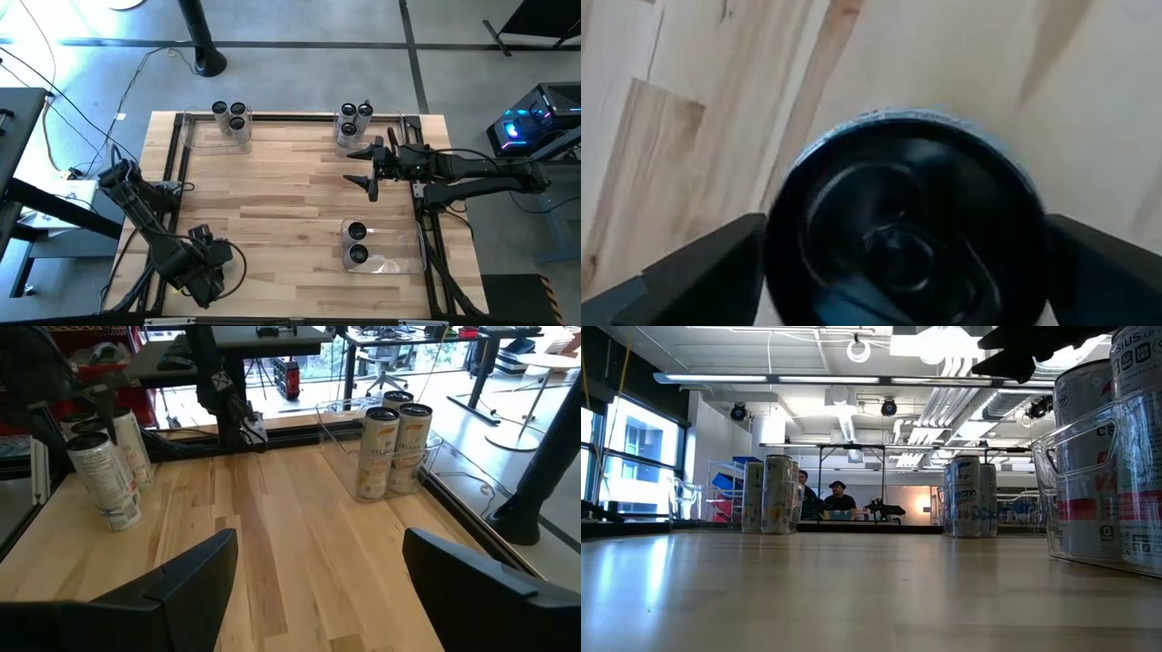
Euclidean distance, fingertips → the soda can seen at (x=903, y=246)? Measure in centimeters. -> 0.8
